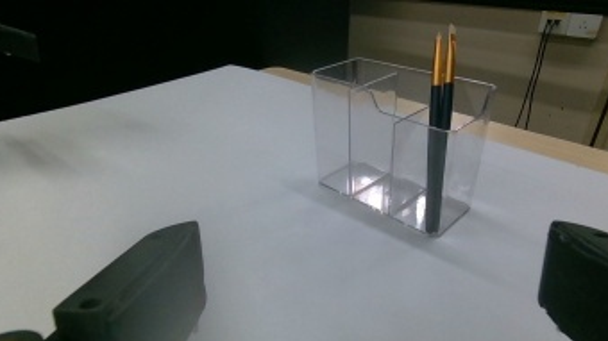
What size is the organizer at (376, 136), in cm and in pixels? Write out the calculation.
Actual size: about 13.3 cm
Opposite edges: (315, 129), (479, 163)
Size in pixels = sqrt((479 - 315)^2 + (163 - 129)^2) = 167 px
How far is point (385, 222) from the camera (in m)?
0.31
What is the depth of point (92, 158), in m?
0.41
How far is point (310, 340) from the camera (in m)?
0.22
